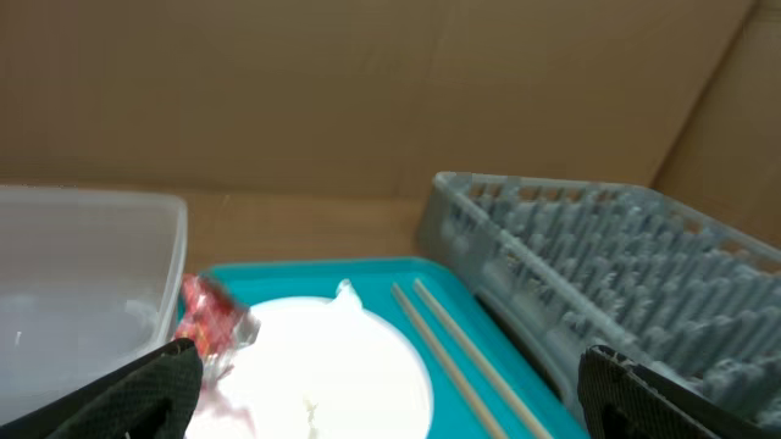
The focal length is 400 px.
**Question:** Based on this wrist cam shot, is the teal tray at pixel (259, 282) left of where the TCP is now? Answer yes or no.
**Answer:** Yes

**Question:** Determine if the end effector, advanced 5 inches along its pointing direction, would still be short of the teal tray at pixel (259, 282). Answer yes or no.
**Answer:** Yes

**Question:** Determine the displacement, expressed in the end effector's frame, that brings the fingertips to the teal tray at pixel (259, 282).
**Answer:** Left 5.5 inches, down 6.6 inches, forward 10.8 inches

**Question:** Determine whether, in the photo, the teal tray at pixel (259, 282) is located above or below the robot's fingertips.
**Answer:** Above

